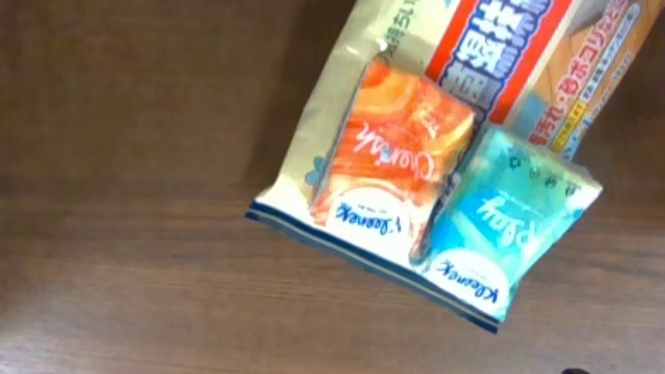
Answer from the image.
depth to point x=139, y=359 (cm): 30
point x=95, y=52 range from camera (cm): 29
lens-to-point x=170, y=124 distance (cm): 29
